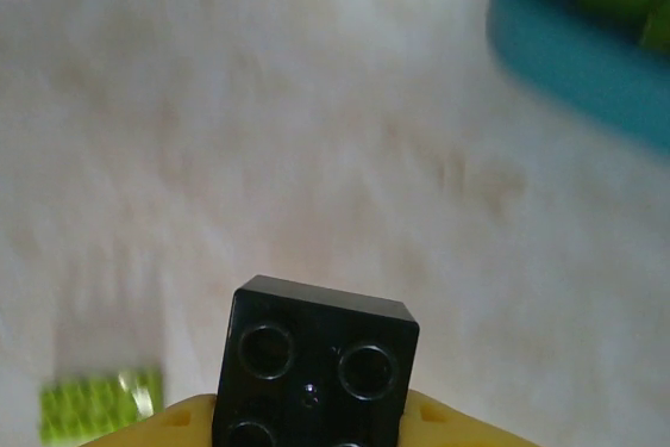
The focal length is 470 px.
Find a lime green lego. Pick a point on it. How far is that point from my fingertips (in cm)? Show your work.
Where the fingertips would meet: pixel (292, 423), depth ≈ 9.3 cm
Lime green lego: pixel (81, 408), depth ≈ 23.1 cm
Ahead = object depth - fingertip depth = 23.1 - 9.3 = 13.8 cm
Right of the fingertips ≈ -10.4 cm
Down from the fingertips ≈ 4.5 cm
Straight-line distance = sqrt(ahead^2 + right^2 + down^2) = sqrt(13.8^2 + (-10.4)^2 + 4.5^2) = 17.9 cm
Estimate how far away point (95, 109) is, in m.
0.286
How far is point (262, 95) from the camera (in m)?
0.262
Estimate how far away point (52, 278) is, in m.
0.265
